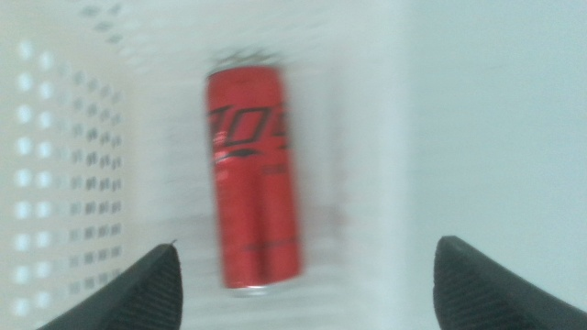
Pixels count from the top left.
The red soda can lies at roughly 9.5 inches from the camera.
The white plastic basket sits 12.8 inches from the camera.
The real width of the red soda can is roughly 1.8 inches.
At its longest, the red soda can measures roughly 5.3 inches.
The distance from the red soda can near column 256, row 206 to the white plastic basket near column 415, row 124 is 6.1 inches.
